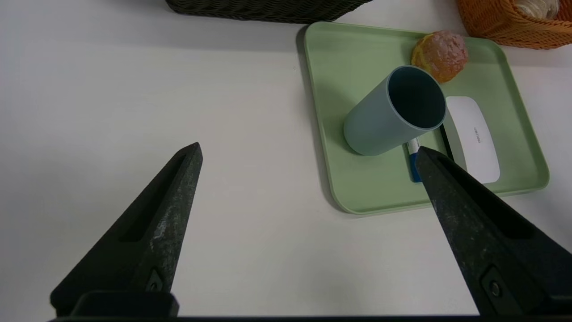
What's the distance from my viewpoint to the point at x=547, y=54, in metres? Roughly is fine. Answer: 0.56 m
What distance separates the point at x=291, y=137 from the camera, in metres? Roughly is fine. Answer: 0.35 m
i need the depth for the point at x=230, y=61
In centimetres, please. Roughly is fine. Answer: 36 cm
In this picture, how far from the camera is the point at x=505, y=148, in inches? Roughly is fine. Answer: 18 in
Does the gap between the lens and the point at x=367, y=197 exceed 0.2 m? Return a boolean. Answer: true
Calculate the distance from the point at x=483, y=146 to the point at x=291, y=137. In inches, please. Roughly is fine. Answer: 11 in
